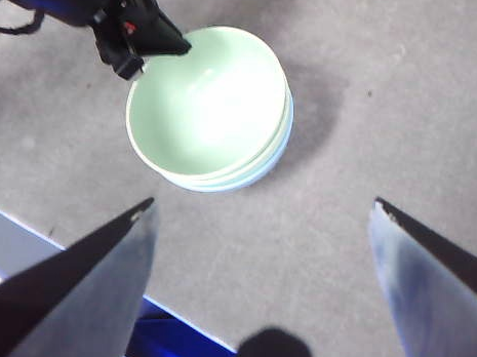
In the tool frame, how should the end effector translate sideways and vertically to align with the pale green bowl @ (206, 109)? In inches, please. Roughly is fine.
Shift 2 in to the left and 3 in down.
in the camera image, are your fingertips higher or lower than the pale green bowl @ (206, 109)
In the camera image, the fingertips appear lower than the pale green bowl @ (206, 109).
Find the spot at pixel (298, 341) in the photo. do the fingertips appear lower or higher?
In the photo, the fingertips appear higher than the spot at pixel (298, 341).
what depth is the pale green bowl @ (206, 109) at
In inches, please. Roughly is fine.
17 in or so.
